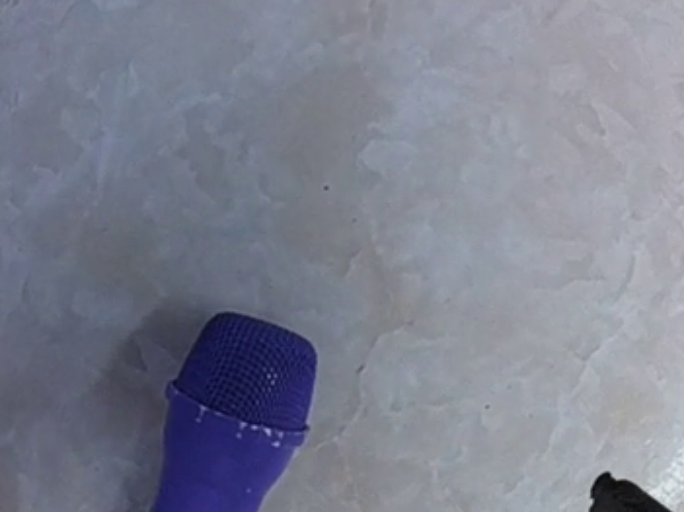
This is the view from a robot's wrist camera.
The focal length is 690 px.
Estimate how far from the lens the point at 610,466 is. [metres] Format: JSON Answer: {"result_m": 0.243}
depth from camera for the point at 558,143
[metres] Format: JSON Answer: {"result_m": 0.262}
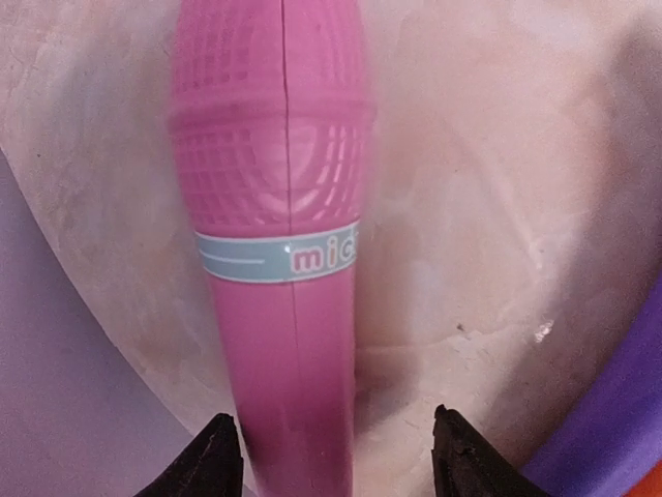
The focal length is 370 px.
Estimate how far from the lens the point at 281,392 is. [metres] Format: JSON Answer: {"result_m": 0.077}
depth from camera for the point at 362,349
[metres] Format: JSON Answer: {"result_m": 0.110}
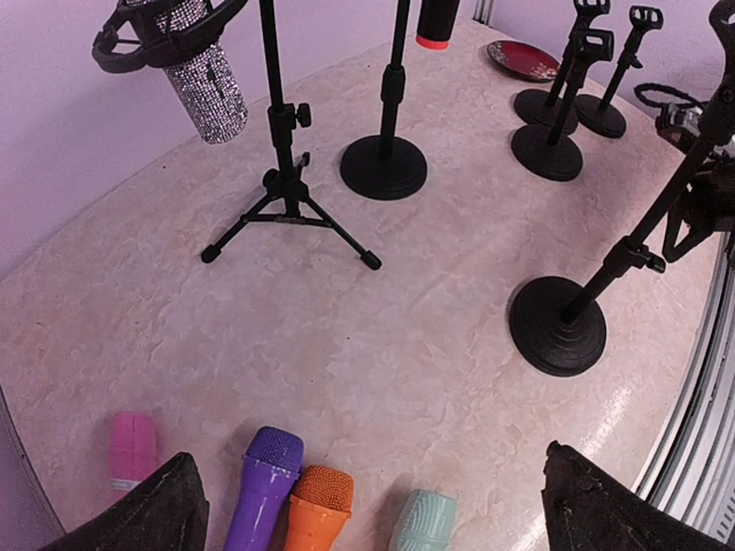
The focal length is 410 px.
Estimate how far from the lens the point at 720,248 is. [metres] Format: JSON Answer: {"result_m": 0.476}
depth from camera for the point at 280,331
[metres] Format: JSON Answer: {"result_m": 0.385}
